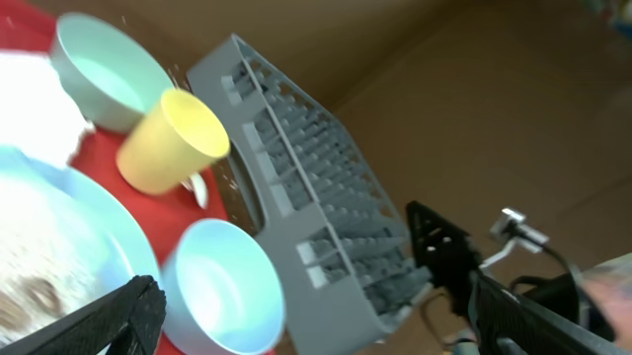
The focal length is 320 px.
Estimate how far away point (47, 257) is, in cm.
20.3
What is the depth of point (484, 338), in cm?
8.7
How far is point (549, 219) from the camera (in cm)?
74.2
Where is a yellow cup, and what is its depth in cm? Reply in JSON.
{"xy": [176, 143], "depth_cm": 26.0}
